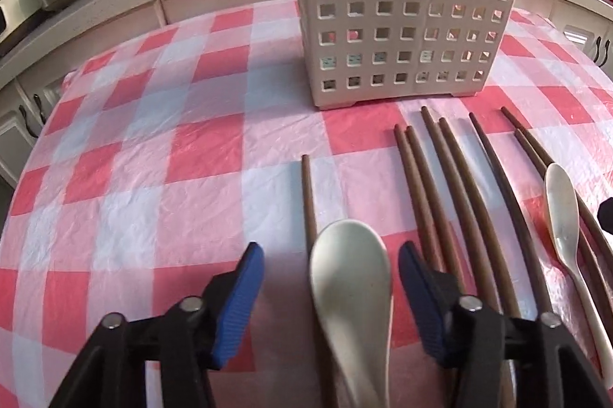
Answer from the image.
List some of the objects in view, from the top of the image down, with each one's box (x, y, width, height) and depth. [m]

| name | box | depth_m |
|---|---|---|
| brown wooden chopstick | [469, 113, 84, 201] | 0.117 |
| brown wooden chopstick | [439, 118, 82, 199] | 0.119 |
| brown wooden chopstick | [394, 125, 50, 147] | 0.145 |
| brown wooden chopstick | [405, 126, 60, 167] | 0.141 |

